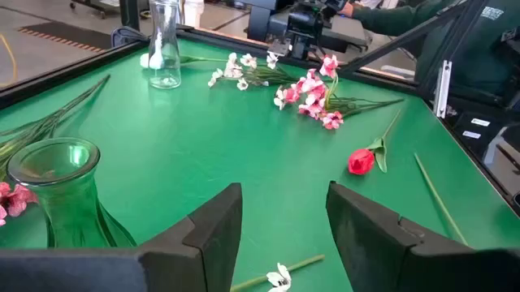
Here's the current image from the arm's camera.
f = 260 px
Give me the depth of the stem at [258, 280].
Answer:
22.5 cm
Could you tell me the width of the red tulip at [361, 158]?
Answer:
3.4 cm
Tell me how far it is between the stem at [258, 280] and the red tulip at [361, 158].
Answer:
21.2 cm
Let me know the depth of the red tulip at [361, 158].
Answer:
35.2 cm
